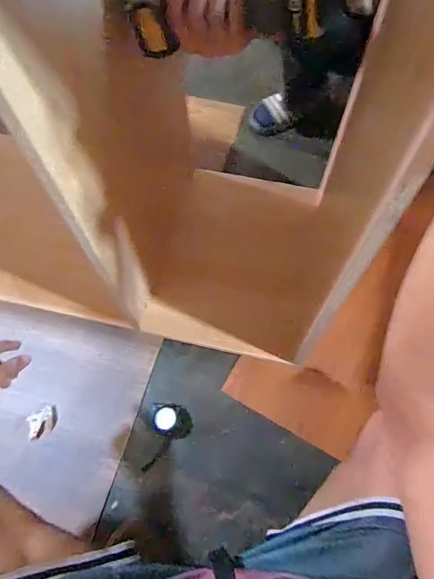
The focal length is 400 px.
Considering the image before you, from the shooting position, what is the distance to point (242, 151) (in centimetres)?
118.8

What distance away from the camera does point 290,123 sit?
3.824ft

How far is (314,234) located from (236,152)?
43.6cm

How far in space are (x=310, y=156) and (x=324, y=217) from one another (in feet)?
1.201

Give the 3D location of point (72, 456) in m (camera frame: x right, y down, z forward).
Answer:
(-0.290, 0.336, 0.811)

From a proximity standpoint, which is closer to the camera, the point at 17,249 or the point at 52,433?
the point at 52,433

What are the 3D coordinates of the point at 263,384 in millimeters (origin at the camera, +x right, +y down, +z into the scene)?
(99, 201, 854)

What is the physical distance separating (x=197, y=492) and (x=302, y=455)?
21.6 centimetres

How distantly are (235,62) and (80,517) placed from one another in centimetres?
135.7

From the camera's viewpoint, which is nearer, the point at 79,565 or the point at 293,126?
the point at 79,565

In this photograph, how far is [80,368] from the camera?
850 mm

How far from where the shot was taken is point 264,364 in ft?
2.837

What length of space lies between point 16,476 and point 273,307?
61.5cm

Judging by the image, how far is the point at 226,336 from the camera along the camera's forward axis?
903mm

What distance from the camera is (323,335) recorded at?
834 millimetres

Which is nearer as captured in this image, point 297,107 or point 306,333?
point 306,333

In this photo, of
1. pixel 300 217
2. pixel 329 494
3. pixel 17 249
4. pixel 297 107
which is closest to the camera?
pixel 329 494

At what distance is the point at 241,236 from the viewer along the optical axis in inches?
36.34

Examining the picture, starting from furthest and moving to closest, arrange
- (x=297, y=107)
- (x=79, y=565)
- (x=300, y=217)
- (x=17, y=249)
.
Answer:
(x=17, y=249), (x=297, y=107), (x=300, y=217), (x=79, y=565)

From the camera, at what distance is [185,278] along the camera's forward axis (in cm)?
92.1

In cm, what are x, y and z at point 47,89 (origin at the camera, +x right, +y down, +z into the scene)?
(-17.1, -20.2, 40.7)

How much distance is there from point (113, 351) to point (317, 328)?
0.435 m

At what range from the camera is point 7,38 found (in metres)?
0.341
